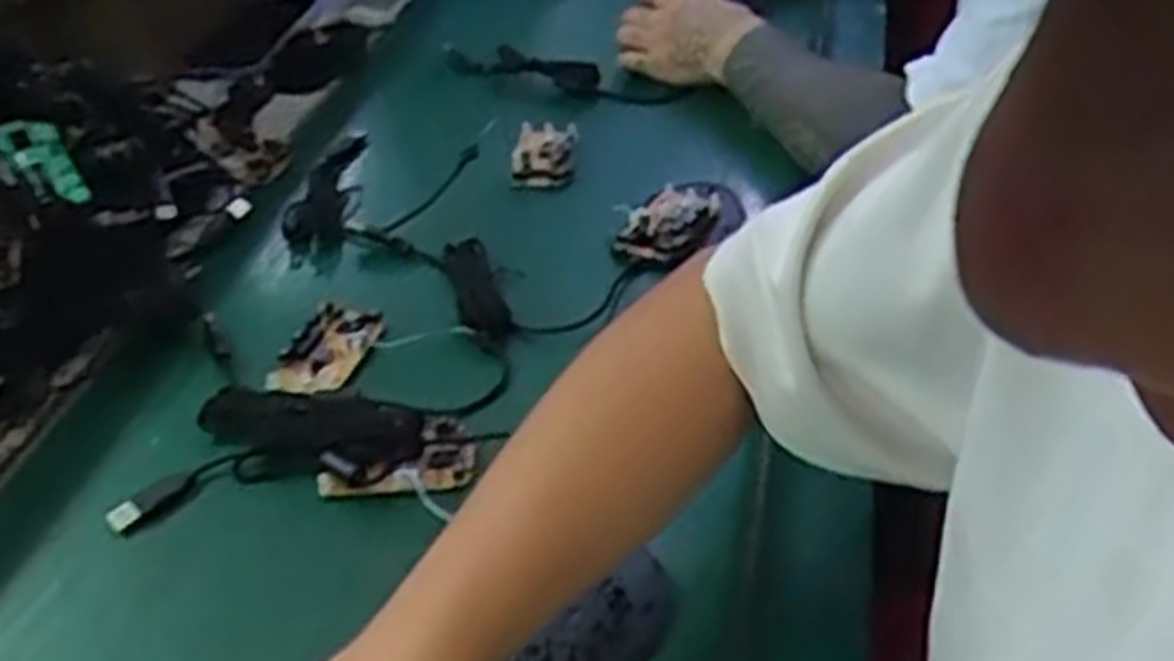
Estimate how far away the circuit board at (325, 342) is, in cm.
71.4
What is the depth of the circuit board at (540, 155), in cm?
86.6
